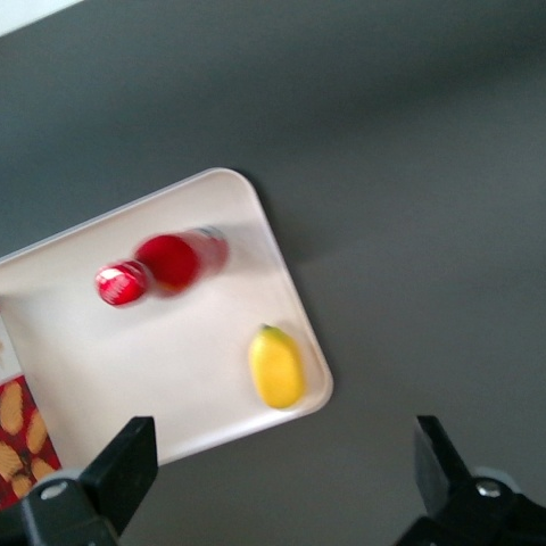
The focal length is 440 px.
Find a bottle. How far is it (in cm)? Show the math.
Position in the image: (170, 262)
Edges: (155, 236), (168, 294)
Size in the image = √((168 − 155)² + (294 − 236)²) = 59 px
Real size ≈ 4.3 cm
Distance from the camera = focal length × real size ÷ size in the image = 440 × 4.3 ÷ 59 = 32.1 cm
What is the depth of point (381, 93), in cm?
41.4
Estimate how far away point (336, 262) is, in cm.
44.0
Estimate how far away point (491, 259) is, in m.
0.436
